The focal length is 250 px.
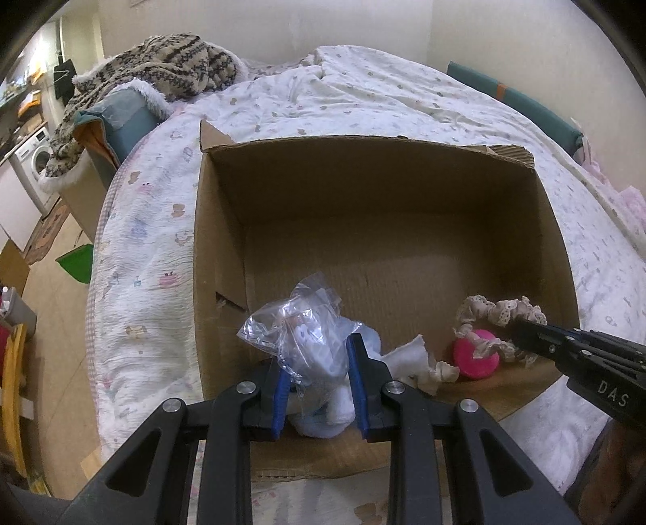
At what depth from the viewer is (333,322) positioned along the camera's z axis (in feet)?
0.39

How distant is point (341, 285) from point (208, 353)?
13.5 cm

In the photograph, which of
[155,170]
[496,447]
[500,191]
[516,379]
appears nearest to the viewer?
[496,447]

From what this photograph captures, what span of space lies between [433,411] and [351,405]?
71 mm

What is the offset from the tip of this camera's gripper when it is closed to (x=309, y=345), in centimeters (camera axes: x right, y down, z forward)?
(-0.4, -0.4, -2.4)

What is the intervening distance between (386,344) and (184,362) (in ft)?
0.61

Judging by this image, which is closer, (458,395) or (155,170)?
(458,395)

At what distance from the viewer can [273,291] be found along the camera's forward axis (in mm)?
210

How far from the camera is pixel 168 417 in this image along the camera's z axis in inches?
2.25

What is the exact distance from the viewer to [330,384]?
11.4 cm

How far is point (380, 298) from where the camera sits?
0.21 meters

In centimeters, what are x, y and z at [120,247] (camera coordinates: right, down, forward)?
(-23.3, -3.2, 22.2)

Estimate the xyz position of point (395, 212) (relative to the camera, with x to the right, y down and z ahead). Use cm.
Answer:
(7.6, -6.2, 23.5)

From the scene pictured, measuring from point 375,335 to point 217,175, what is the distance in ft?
0.53

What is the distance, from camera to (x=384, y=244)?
229mm

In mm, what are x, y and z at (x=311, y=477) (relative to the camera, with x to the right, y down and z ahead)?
(-4, 95, 88)

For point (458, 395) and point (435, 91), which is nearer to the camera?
point (458, 395)

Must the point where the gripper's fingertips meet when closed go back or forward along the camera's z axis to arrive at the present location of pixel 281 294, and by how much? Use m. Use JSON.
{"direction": "forward", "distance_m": 0.079}

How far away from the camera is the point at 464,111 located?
665 millimetres

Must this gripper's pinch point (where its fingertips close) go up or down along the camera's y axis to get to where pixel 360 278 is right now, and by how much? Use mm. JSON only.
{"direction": "up", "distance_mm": 32}

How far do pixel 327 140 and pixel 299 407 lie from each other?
153mm

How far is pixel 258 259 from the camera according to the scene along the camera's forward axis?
0.22 metres

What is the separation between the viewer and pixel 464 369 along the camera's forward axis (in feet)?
0.60

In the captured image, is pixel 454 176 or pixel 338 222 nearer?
pixel 454 176

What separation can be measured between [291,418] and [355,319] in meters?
0.10

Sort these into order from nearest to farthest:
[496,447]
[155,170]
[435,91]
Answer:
1. [496,447]
2. [155,170]
3. [435,91]

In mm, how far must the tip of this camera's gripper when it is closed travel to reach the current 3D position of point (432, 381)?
103
